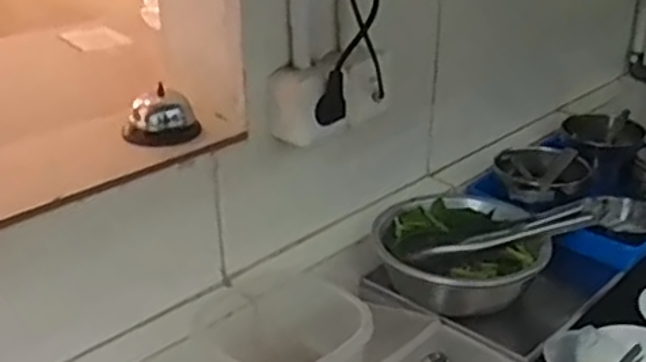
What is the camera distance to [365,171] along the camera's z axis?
3.074 ft

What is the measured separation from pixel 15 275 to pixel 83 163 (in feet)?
0.41

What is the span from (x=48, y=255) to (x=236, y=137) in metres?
0.22

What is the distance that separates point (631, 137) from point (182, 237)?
739mm

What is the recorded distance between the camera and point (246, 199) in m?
0.89

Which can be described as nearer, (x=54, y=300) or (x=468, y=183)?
(x=54, y=300)

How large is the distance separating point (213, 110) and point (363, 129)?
0.17 metres

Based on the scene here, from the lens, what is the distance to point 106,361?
0.78 m

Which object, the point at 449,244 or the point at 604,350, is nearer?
the point at 604,350

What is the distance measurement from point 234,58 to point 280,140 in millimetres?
107

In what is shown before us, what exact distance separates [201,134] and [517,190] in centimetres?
46.9

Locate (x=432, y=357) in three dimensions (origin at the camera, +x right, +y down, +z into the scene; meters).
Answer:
(0.121, 0.195, 0.833)

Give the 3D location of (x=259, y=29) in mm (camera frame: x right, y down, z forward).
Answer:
(-65, -158, 824)

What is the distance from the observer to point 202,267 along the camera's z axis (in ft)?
2.78

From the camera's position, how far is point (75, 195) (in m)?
0.74

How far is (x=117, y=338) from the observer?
0.78 meters

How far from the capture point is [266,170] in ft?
2.93

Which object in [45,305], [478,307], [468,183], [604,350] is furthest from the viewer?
[468,183]

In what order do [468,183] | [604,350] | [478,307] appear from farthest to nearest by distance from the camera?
[468,183] > [478,307] > [604,350]

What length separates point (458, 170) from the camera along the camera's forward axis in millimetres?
1144

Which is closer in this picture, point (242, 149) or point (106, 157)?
point (106, 157)

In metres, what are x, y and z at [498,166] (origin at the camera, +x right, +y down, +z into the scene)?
(0.257, -0.021, 1.116)

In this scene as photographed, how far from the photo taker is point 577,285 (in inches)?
41.10
